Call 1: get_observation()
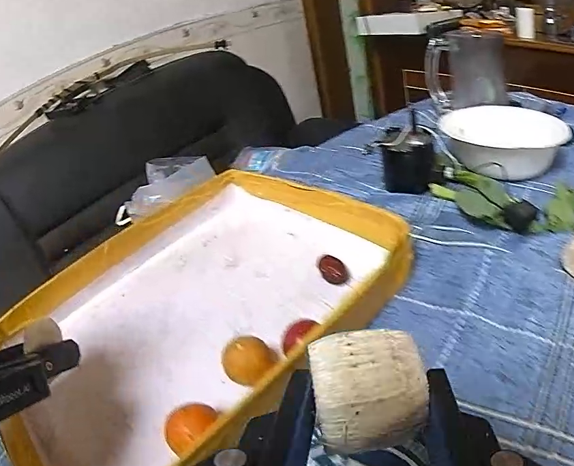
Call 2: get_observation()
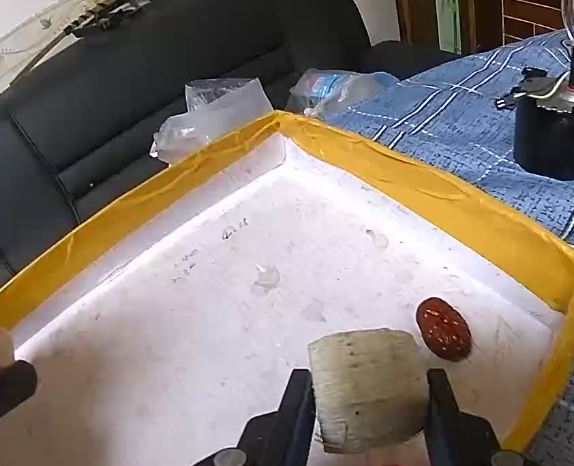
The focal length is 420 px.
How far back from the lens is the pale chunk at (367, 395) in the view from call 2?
Depth: 9.5 cm.
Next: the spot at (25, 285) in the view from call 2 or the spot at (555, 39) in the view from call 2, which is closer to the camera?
The spot at (25, 285) in the view from call 2.
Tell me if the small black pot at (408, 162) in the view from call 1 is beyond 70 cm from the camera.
no
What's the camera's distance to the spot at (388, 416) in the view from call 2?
Roughly 9.3 cm from the viewpoint.
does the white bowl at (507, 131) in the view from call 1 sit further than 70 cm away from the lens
no
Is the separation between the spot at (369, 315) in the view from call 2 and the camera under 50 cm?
yes
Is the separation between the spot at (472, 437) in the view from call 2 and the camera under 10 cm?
yes
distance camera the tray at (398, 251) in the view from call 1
Around 28.9 cm.
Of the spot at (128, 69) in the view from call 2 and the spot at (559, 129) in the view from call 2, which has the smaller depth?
The spot at (559, 129) in the view from call 2, by the look of it.
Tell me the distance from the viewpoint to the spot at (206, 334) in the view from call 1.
30.8 cm.
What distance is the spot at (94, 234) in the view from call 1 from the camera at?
98.0 cm or so.
